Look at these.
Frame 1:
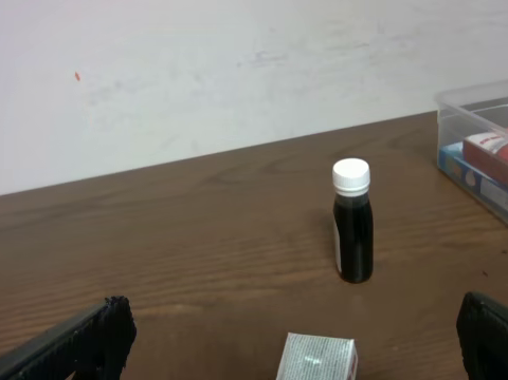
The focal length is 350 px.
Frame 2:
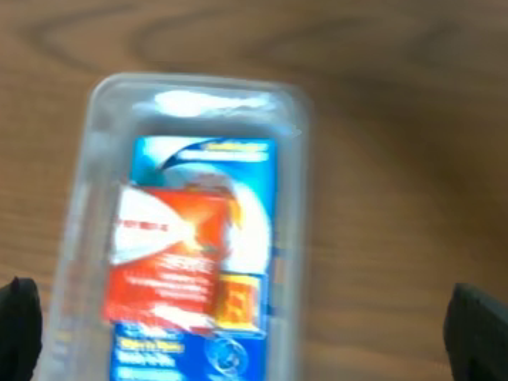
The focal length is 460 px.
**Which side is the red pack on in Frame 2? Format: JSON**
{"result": "left"}

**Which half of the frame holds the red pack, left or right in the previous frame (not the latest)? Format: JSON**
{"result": "right"}

